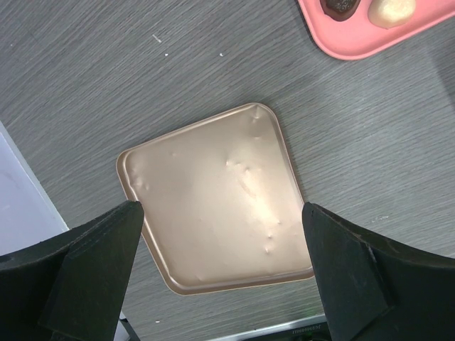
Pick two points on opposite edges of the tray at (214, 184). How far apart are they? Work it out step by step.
Real size ≈ 18.8 cm
Edge pixels: (190, 126), (244, 286)
Size in the image = √((244 − 190)² + (286 − 126)²) = 169 px
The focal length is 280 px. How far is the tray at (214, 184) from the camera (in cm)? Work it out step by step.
Distance = focal length × real size ÷ size in the image = 280 × 18.8 ÷ 169 = 31.1 cm
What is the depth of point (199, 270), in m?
0.33
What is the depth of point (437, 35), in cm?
20.8
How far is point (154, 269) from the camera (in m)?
0.35
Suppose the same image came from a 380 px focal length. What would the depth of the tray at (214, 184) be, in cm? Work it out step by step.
Distance = focal length × real size ÷ size in the image = 380 × 18.8 ÷ 169 = 42.3 cm
